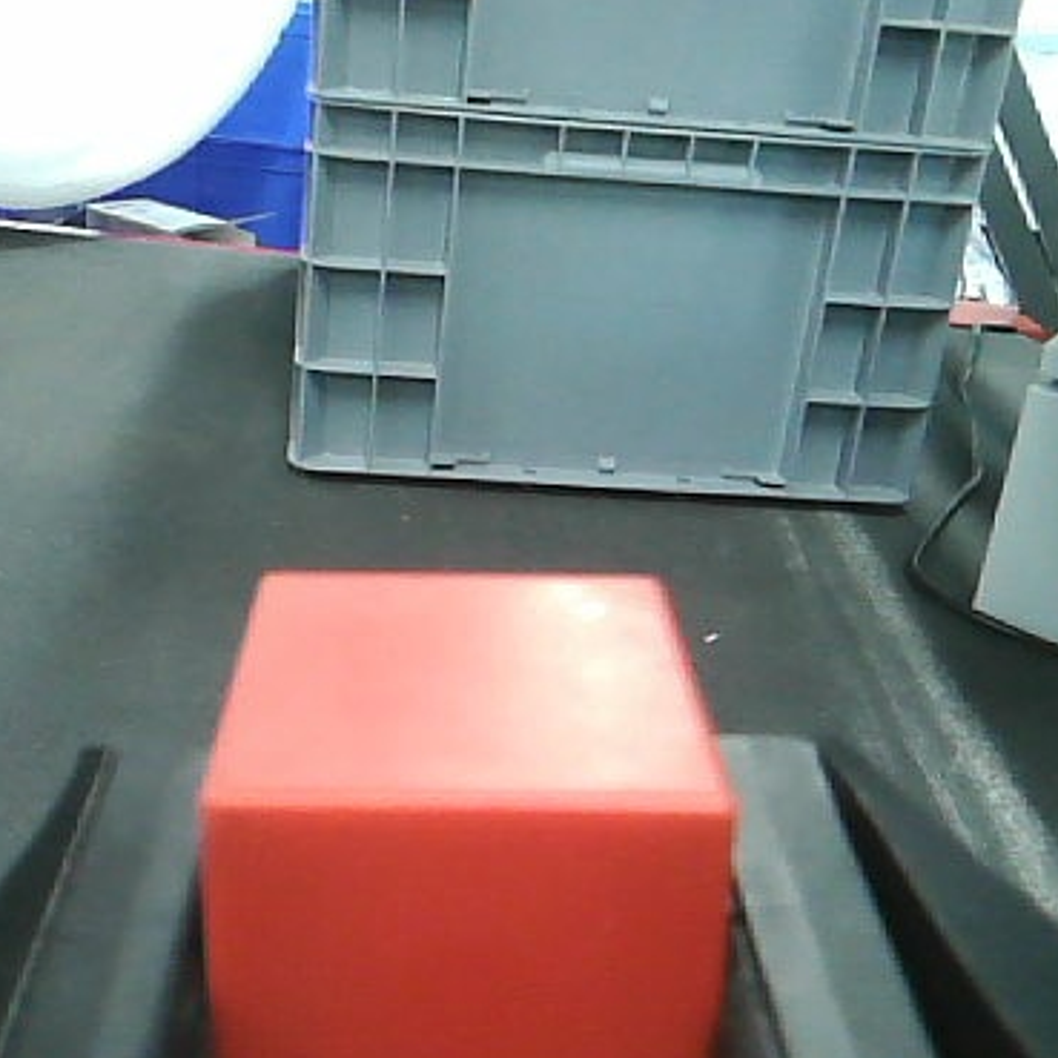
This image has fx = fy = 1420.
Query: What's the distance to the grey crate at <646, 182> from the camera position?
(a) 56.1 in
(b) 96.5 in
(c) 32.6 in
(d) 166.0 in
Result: c
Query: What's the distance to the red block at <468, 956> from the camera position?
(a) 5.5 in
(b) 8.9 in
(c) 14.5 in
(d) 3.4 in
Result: d
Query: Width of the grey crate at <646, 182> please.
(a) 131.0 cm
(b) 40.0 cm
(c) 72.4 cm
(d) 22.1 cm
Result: d
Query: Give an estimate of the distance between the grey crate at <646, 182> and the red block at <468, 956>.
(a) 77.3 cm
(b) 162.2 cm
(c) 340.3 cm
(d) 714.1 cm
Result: a
